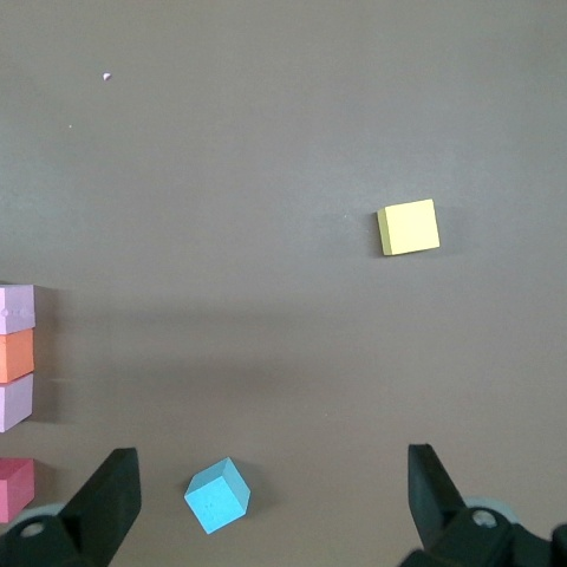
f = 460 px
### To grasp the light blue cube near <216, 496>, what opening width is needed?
0.076 meters.

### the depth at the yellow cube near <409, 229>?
0.548 meters.

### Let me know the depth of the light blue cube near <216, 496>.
0.591 meters.

